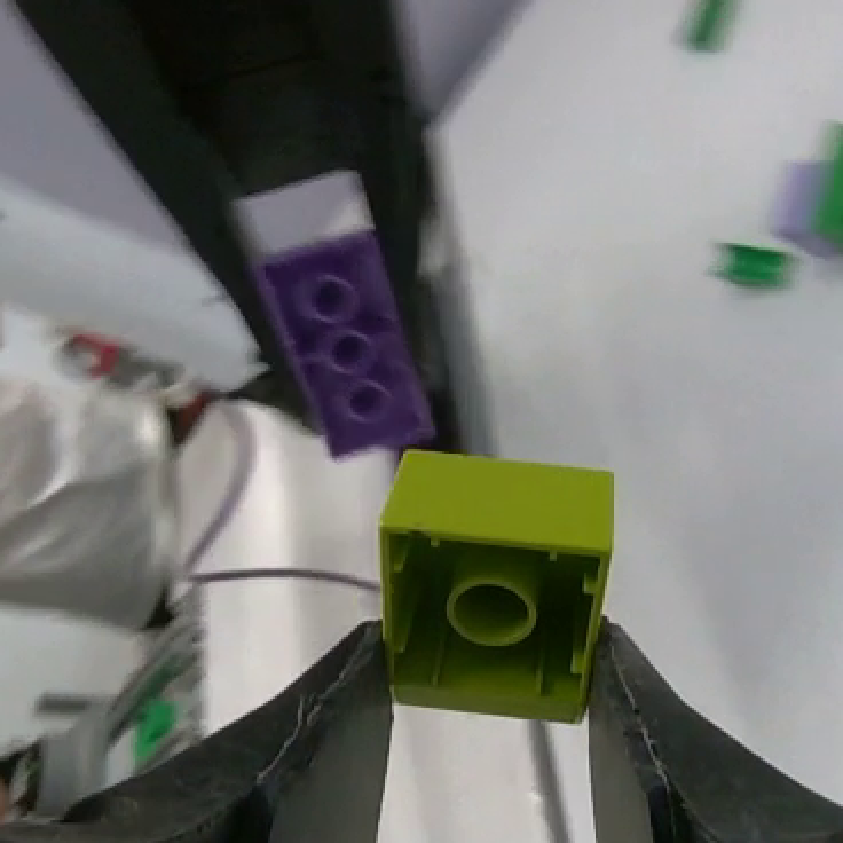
Input: Reading the image from its right edge, does the green curved brick at (x=495, y=546) come later than the purple brick at (x=328, y=289)?
Output: no
Input: In this photo, which way should my eyes move to go from the purple brick at (x=328, y=289) to the green curved brick at (x=495, y=546), right or left?
Output: right
